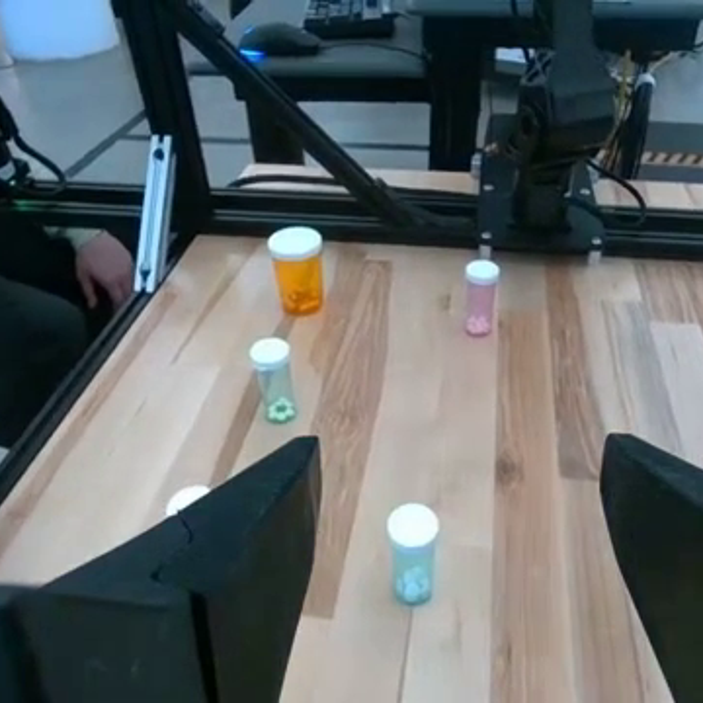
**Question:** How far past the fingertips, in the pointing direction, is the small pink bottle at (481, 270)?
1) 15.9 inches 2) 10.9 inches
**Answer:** 1)

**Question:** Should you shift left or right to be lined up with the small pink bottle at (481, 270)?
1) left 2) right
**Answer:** 2)

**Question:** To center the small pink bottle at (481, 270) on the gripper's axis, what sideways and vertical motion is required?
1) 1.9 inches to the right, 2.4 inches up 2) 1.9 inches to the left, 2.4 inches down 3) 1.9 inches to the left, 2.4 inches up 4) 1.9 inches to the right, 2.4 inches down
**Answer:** 4)

